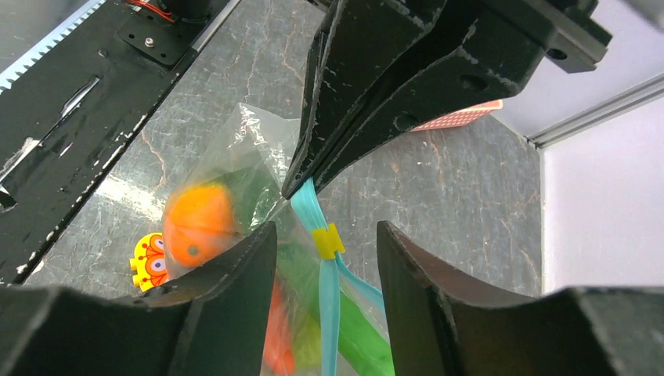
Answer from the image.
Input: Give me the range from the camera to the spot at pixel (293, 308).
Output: 19.0 centimetres
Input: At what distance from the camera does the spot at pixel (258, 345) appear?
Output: 10.9 centimetres
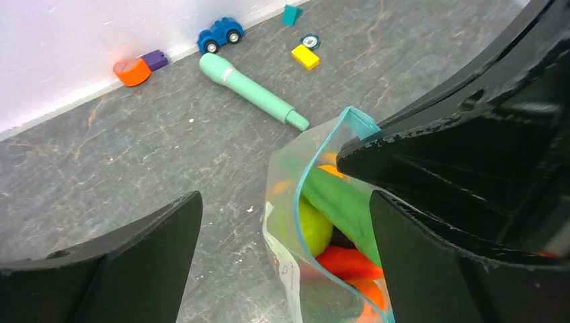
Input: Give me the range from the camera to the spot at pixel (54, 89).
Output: 55.8 centimetres
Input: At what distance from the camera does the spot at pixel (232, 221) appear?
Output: 44.7 centimetres
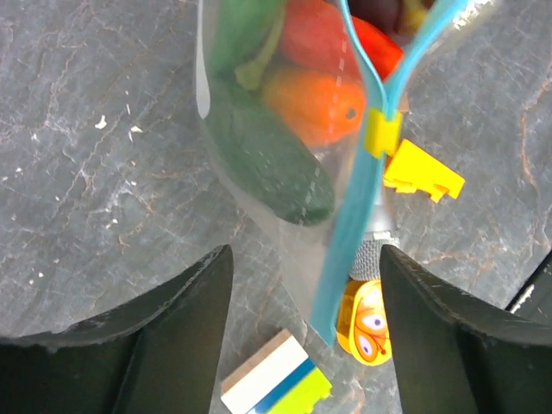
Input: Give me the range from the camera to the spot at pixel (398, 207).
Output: 32.2 centimetres
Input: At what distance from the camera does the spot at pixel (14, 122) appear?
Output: 28.9 centimetres
